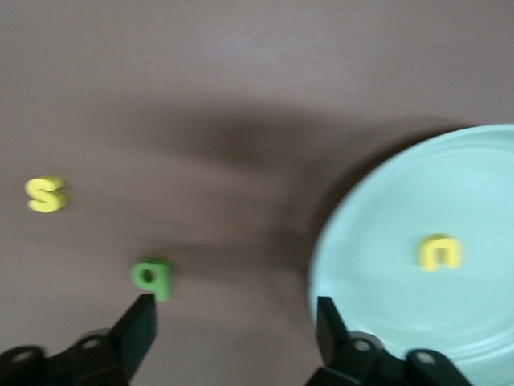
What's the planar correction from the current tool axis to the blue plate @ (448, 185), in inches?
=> Right: 5.2 inches and up: 2.4 inches.
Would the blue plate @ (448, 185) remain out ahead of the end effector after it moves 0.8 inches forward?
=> Yes.
